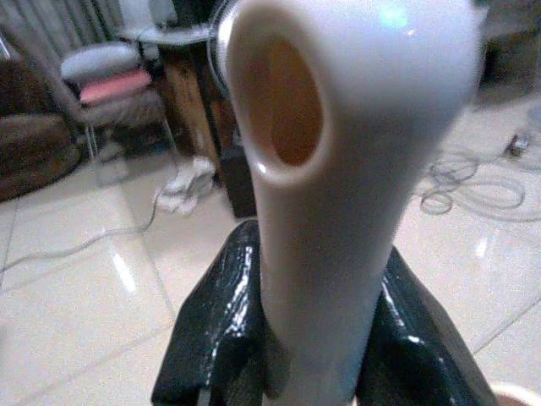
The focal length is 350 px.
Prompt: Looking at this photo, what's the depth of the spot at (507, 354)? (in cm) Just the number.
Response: 79.1

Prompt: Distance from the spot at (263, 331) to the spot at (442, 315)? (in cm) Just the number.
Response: 3.8

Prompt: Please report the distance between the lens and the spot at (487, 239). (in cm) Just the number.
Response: 106.0

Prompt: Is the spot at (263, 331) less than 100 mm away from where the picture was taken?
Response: Yes.

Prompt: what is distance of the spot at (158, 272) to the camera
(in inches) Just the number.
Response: 44.9

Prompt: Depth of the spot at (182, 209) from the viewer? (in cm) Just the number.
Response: 141.7

